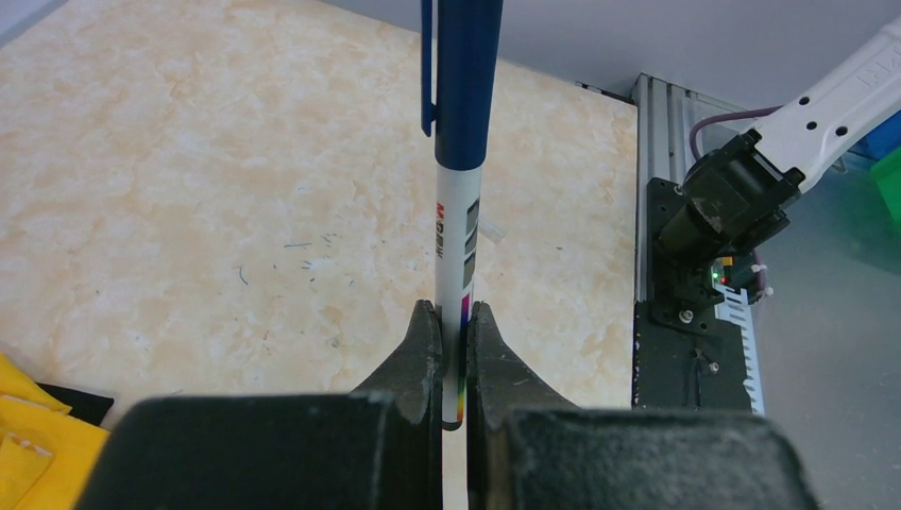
Q: how far are the fingertips from the dark blue cap @ x=465, y=74?
(A) 1.9 cm (B) 4.0 cm (C) 8.5 cm
C
How far is it from the fingertips to the thin white pen @ x=457, y=244?
(A) 4.7 cm (B) 2.5 cm (C) 8.8 cm (D) 16.4 cm
A
